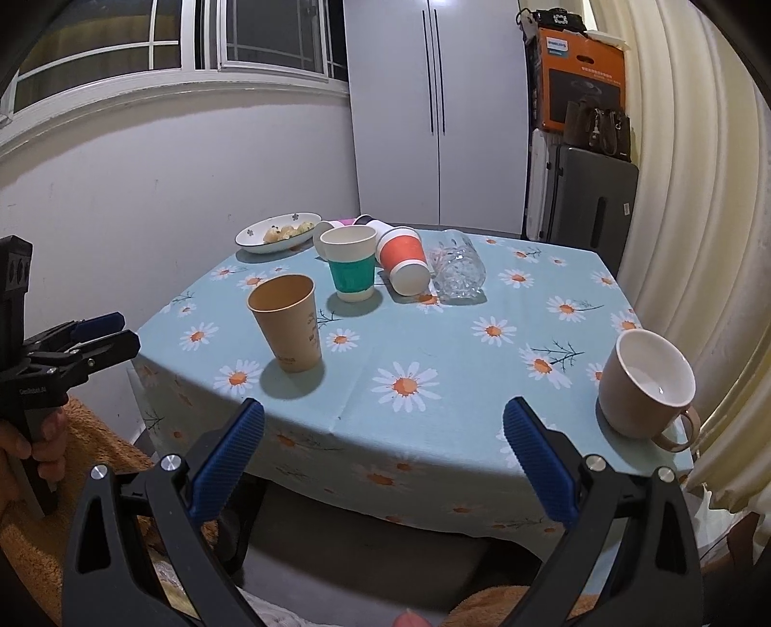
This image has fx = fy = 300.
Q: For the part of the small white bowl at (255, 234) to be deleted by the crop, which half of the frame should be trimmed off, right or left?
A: Left.
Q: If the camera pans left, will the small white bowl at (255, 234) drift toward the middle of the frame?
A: Yes.
